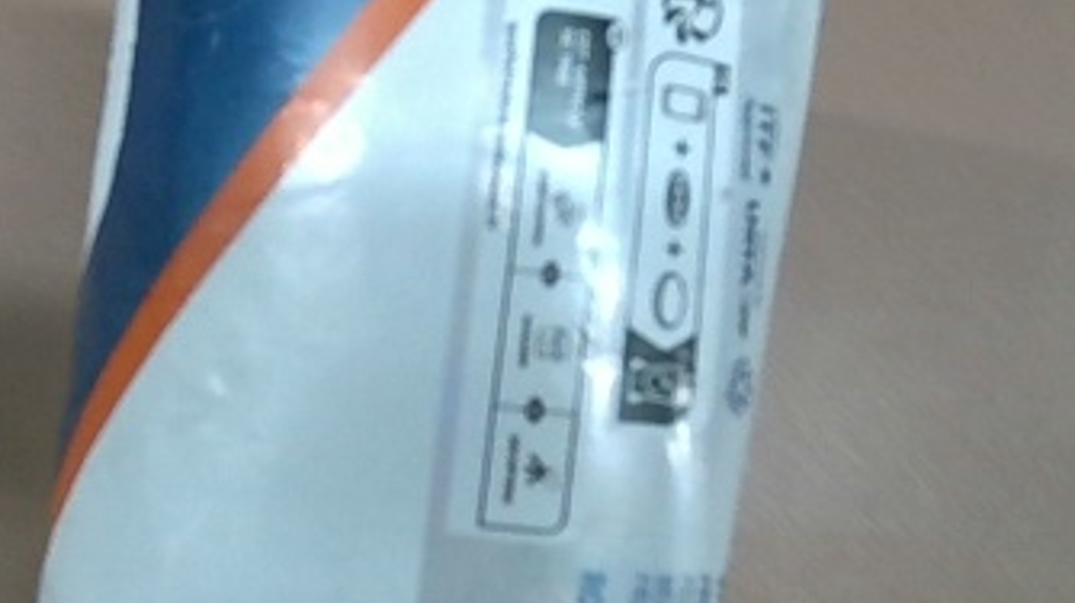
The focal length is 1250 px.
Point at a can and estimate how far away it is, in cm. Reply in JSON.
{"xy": [441, 421], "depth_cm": 9.7}
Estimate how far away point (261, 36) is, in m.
0.099
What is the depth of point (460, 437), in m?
0.097
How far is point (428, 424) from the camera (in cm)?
9.7
